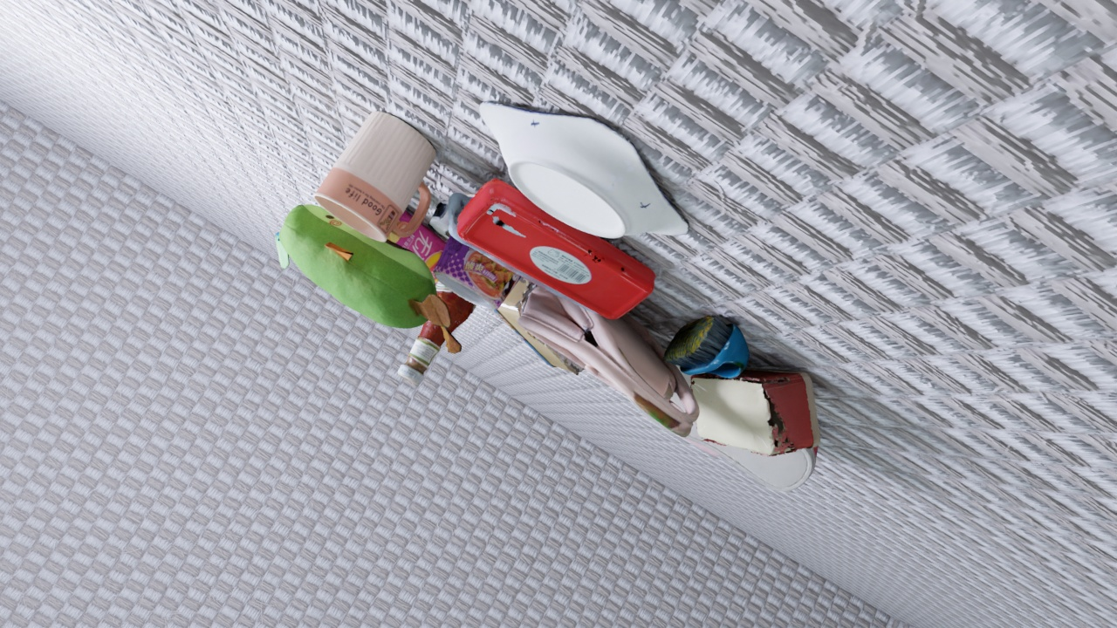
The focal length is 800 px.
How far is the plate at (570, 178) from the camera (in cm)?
65.8
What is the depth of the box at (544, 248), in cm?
81.0
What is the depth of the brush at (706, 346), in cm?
86.5
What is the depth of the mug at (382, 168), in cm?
82.4
